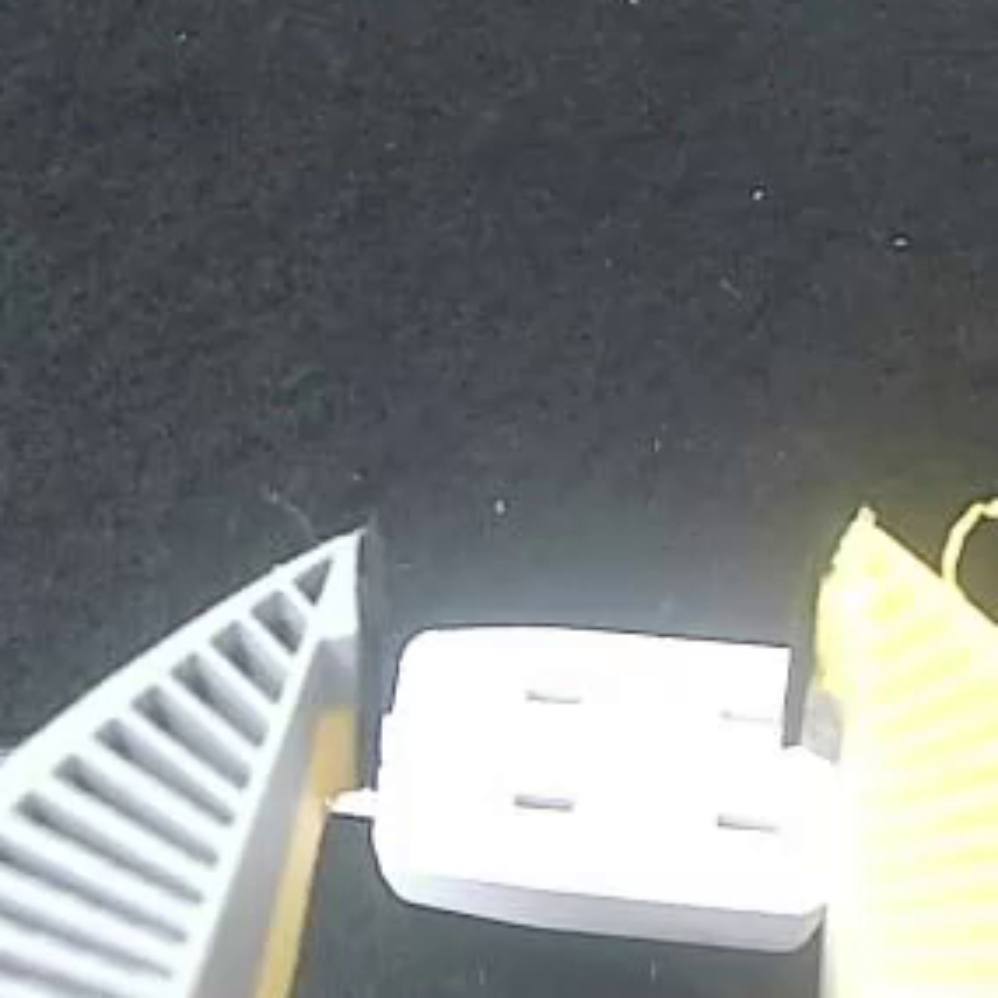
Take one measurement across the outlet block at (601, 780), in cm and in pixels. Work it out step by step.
True span ≈ 3.2 cm
Edge pixels: (588, 932), (615, 632)
Span in pixels = sqrt((615 - 588)^2 + (932 - 632)^2) = 301 px
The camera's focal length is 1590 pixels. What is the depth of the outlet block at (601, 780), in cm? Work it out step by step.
Depth = focal length * true span / span in pixels = 1590 * 3.2 / 301 = 16.9 cm
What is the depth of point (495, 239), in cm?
23.9
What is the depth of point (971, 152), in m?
0.26
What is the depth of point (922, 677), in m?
0.10
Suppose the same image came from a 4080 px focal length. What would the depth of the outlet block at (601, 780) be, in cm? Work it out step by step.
Depth = focal length * true span / span in pixels = 4080 * 3.2 / 301 = 43.4 cm
